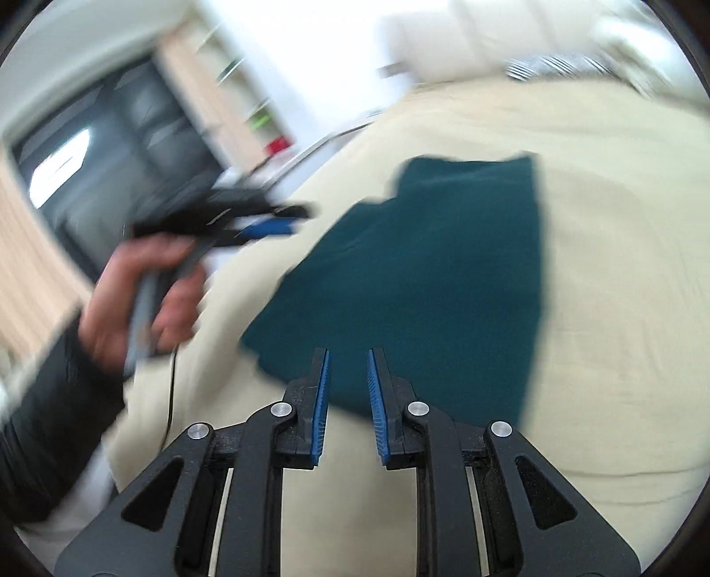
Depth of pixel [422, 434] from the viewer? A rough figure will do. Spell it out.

Seven centimetres.

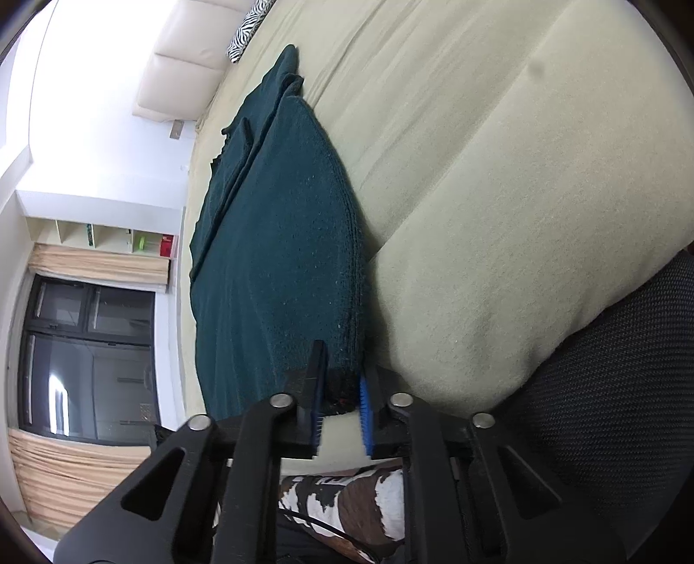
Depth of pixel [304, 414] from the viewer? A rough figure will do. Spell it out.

Seven centimetres.

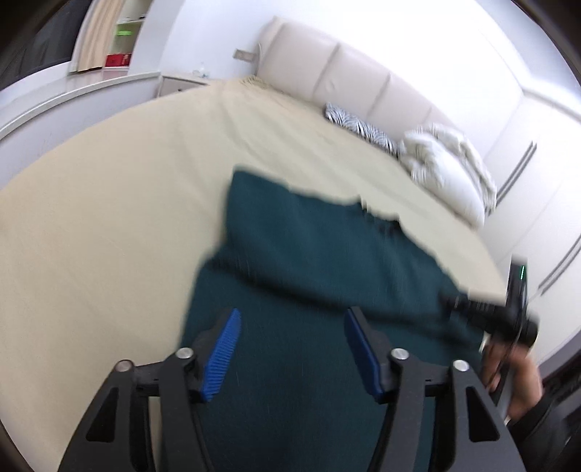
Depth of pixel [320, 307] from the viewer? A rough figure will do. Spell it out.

Twenty centimetres.

